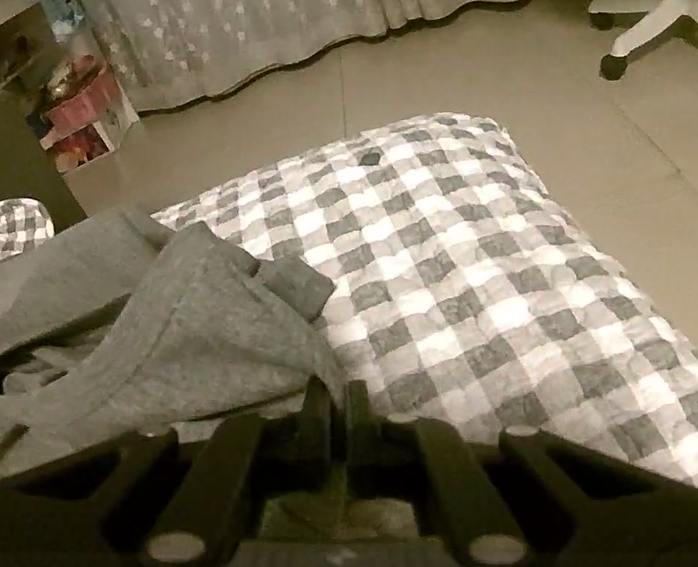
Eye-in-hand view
The camera sees the spot at pixel [385, 343] at a depth of 235 millimetres.
The spot at pixel [128, 137] has a depth from the camera of 1839 millimetres.
The spot at pixel [509, 402] lies at a distance from the spot at pixel [182, 83] of about 1834 millimetres.
The extra depth of the spot at pixel [581, 30] over the spot at pixel [509, 402] is 1102 millimetres.
The straight-line distance between the spot at pixel [547, 361] and the spot at pixel [581, 30] is 1429 millimetres.
By my estimate, the spot at pixel [638, 494] is 66 millimetres from the camera.
Looking through the camera, the spot at pixel [182, 83] is about 1747 millimetres away.
